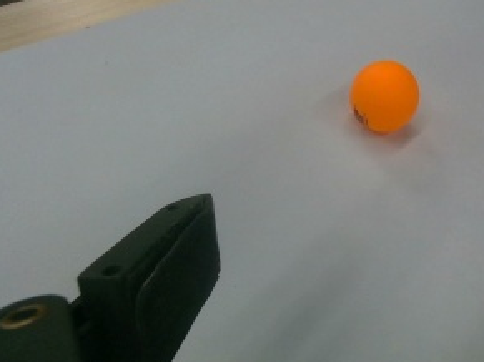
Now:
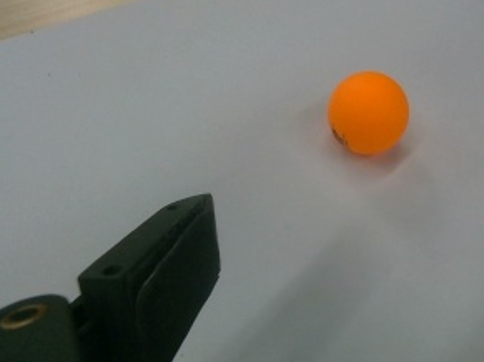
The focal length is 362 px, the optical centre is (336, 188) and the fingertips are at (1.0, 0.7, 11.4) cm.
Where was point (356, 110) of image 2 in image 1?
[375, 92]
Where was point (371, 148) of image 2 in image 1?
[387, 126]
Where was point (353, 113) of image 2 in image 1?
[372, 95]
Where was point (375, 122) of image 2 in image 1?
[391, 102]
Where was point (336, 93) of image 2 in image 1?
[358, 78]
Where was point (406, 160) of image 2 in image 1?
[416, 138]
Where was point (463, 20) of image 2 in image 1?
[466, 19]
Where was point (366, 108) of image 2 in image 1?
[384, 90]
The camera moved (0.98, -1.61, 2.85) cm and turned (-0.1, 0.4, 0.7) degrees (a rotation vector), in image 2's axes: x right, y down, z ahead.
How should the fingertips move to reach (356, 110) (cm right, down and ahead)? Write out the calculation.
Same point in image 1: (375, 92)
Lens distortion: small
Corrected for the turn = (375, 92) rotated by (0.1, -0.4, -0.7) degrees = (371, 91)
Shift in y = 91 - 110 = -19 px
Pixels from centre = 91 - 188 = -97 px
Depth = (focal length * move down - pixels from centre * move ahead) / shift = (362 * (-1.61) - (-97) * 2.85) / (-19) = (-582.82 - (-276.45)) / (-19) = -306.37 / (-19) = 16.1 cm
Right of the camera = (x - centre x) * depth / focal length = (356 - 336) * 16.1 / 362 = 0.9 cm
Down from the camera = (y - centre y) * depth / focal length = (110 - 188) * 16.1 / 362 = -3.5 cm
From the fingertips = (right, down, depth) - fingertips = (0.9, -3.5, 16.1) - (1.0, 0.7, 11.4) = (-0.1, -4.2, 4.7) cm
Would the fingertips close on that exact spot? no
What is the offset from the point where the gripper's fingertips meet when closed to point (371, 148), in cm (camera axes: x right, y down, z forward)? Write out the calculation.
Same point in image 1: (387, 126)
Lens distortion: small
Corrected for the turn = (387, 126) rotated by (0.1, -0.4, -0.7) degrees = (384, 125)
Shift in y = 125 - 148 = -23 px
Pixels from centre = 125 - 188 = -63 px
Depth = (focal length * move down - pixels from centre * move ahead) / shift = (362 * (-1.61) - (-63) * 2.85) / (-23) = (-582.82 - (-179.55)) / (-23) = -403.27 / (-23) = 17.5 cm
Right of the camera = (x - centre x) * depth / focal length = (371 - 336) * 17.5 / 362 = 1.7 cm
Down from the camera = (y - centre y) * depth / focal length = (148 - 188) * 17.5 / 362 = -1.9 cm
From the fingertips = (right, down, depth) - fingertips = (1.7, -1.9, 17.5) - (1.0, 0.7, 11.4) = (0.7, -2.6, 6.1) cm
Would the fingertips close on that exact spot? no
